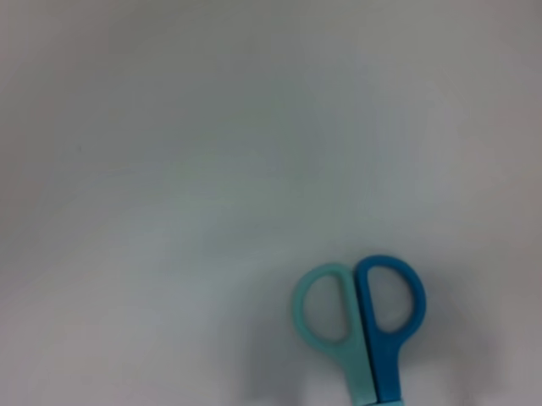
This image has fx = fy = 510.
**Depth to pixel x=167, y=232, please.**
20.9 centimetres

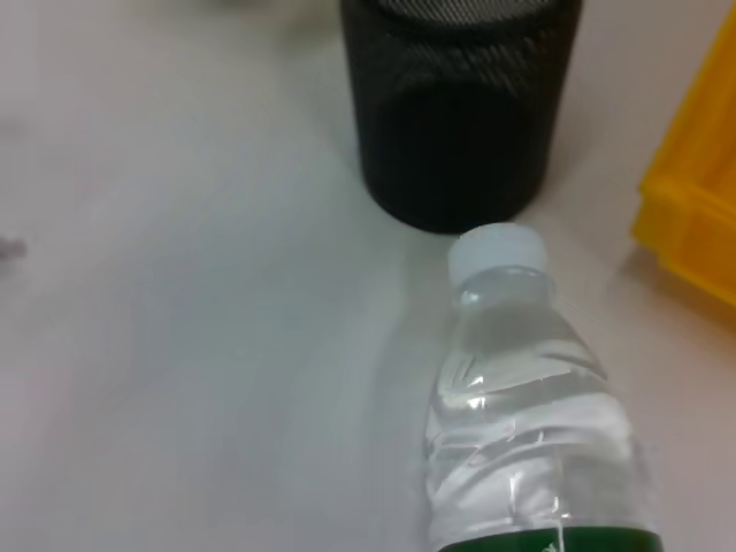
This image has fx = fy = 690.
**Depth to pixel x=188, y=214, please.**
29.7 centimetres

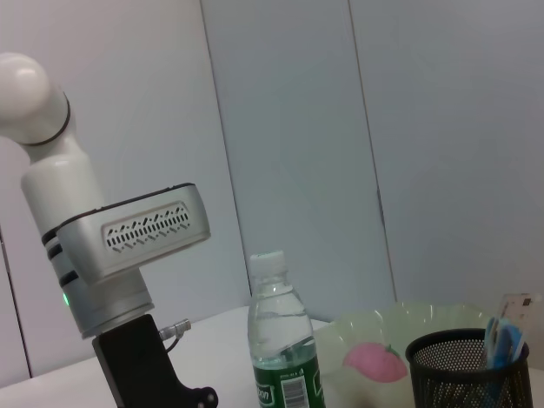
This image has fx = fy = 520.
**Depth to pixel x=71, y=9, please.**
87.8 centimetres

